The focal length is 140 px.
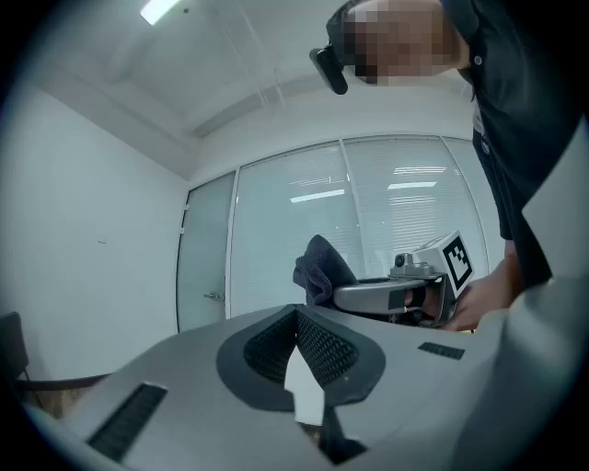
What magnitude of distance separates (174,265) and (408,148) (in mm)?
2723

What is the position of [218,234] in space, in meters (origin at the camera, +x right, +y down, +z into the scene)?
(-0.742, -0.035, 1.272)

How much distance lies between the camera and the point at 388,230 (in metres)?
0.806

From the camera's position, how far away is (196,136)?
1738 mm

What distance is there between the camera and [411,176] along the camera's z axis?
81.5 centimetres

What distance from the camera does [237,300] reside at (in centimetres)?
105.7

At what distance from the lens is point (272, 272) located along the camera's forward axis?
1015 millimetres

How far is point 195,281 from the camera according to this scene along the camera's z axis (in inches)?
49.27

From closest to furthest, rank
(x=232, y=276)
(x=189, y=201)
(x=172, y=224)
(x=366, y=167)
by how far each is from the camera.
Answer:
(x=366, y=167), (x=232, y=276), (x=172, y=224), (x=189, y=201)

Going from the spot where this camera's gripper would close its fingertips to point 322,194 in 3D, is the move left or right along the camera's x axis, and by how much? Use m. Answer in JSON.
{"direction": "right", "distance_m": 0.213}

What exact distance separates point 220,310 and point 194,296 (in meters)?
0.412

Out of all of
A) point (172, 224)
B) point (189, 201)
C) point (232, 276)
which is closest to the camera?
point (232, 276)

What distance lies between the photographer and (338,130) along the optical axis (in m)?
1.116

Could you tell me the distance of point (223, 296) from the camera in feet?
3.510

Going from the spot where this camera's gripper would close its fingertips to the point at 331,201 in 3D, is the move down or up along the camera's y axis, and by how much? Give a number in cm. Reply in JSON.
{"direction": "up", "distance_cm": 32.6}

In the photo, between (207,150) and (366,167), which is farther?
(207,150)

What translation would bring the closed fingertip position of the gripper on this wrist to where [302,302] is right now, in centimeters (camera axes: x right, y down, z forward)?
(5.0, 38.9, 78.6)

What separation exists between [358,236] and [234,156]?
5.302 ft

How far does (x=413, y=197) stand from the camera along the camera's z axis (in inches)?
30.93

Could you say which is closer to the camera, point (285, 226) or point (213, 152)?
point (285, 226)

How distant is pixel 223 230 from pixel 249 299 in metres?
0.696

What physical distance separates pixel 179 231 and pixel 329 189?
183.3cm

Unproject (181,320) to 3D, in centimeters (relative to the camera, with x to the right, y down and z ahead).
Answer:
(-132.3, 98.3, 122.7)

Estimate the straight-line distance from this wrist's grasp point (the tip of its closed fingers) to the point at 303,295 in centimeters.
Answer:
86.9

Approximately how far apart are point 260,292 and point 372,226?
934 millimetres

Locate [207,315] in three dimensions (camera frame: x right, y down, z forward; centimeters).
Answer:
(-83.4, 76.0, 111.2)
